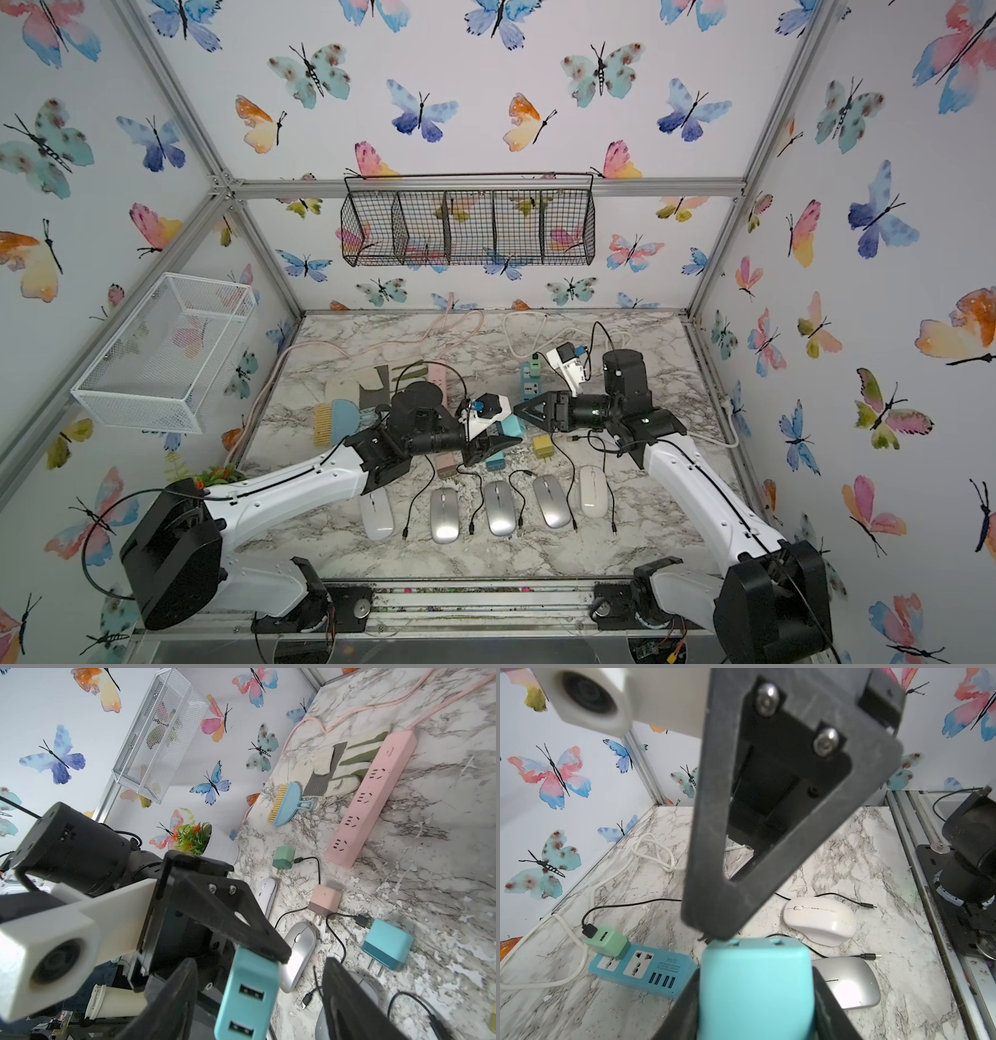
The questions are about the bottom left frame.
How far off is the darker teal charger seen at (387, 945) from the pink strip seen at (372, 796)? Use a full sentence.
From the pink strip seen at (372, 796) to the darker teal charger seen at (387, 945) it is 21.0 centimetres.
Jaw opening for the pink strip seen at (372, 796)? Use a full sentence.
Side to side, the width of the pink strip seen at (372, 796) is about 4.8 centimetres.
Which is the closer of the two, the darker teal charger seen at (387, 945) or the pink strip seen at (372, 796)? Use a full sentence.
Comparing the darker teal charger seen at (387, 945) with the pink strip seen at (372, 796), the nearer to the camera is the darker teal charger.
